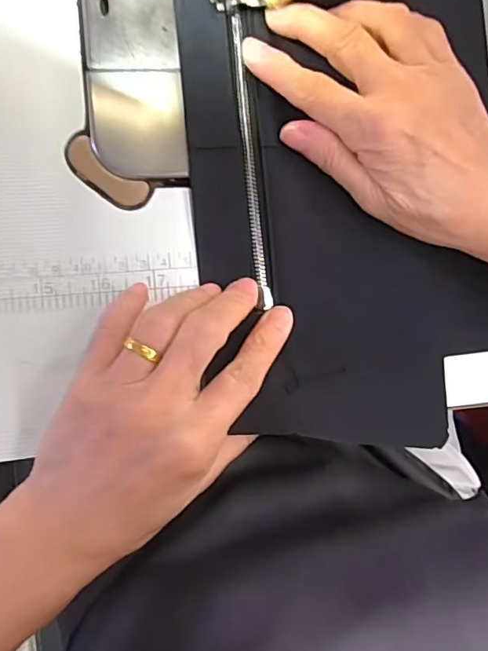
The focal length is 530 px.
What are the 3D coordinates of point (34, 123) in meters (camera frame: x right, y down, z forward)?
(-0.098, -0.094, 0.251)

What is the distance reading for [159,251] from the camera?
25.4cm

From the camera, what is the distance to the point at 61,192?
25.1cm

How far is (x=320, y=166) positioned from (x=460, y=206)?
0.068 m

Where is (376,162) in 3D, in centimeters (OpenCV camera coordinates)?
(6.0, -7.3, 23.5)

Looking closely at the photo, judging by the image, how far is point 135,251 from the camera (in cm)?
25.3

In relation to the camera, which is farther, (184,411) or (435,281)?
(435,281)

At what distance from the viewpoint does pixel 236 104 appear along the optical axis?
25.9cm

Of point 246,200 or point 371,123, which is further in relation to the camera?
point 246,200

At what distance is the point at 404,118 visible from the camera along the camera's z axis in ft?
0.738

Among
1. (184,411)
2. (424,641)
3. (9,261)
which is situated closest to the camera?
(424,641)

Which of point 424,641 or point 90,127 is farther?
point 90,127

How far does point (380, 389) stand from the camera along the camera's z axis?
0.255 metres

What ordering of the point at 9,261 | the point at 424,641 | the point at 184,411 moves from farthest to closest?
the point at 9,261
the point at 184,411
the point at 424,641

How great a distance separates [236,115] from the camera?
0.258 metres

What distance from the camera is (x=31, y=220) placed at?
24.9 centimetres

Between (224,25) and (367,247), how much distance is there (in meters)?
0.129

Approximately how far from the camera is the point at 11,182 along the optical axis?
0.250 metres

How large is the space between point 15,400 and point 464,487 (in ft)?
1.257

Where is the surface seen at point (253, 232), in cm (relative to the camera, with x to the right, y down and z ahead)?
(0.5, -4.5, 25.7)

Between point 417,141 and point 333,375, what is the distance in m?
0.113

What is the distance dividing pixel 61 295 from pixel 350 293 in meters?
0.136

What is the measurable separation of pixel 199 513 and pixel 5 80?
0.267 metres
